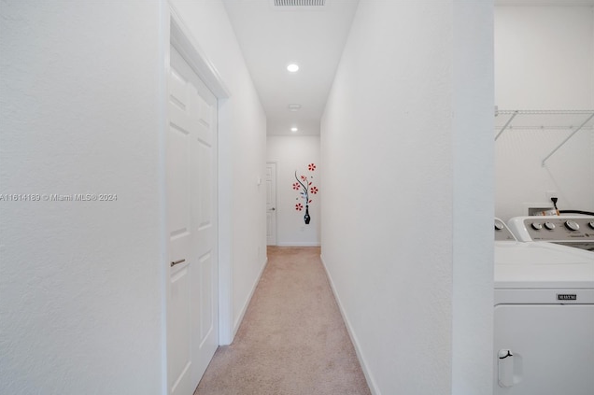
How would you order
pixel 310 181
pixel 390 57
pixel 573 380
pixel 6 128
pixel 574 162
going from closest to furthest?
1. pixel 6 128
2. pixel 573 380
3. pixel 390 57
4. pixel 574 162
5. pixel 310 181

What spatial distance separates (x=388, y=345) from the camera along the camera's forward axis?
1.17 metres

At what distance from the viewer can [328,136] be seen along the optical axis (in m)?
3.35

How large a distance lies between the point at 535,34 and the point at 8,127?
2.94 metres

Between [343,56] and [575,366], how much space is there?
8.48ft

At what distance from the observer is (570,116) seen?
1.59 meters

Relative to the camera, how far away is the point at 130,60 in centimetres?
81

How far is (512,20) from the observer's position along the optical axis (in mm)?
1705

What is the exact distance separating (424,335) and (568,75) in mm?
2259

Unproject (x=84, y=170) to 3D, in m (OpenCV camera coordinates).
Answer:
(-0.65, -0.08, 0.67)

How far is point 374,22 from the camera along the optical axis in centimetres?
138

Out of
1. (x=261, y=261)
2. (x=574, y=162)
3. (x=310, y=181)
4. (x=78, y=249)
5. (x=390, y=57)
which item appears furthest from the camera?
(x=310, y=181)

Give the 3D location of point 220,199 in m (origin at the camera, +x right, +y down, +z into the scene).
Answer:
(-0.63, 0.02, 1.83)

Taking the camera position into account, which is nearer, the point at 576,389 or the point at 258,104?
the point at 576,389

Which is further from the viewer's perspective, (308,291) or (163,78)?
(308,291)

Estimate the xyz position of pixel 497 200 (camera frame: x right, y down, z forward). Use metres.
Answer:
(1.56, 0.02, 1.74)

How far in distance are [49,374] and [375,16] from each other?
2076 millimetres

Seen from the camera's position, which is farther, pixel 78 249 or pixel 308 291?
pixel 308 291

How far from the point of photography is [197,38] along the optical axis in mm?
1323

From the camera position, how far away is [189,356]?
1326 millimetres

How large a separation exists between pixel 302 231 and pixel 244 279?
3.23 m

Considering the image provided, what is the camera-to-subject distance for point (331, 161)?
10.2 ft

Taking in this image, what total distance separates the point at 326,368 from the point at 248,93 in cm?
282
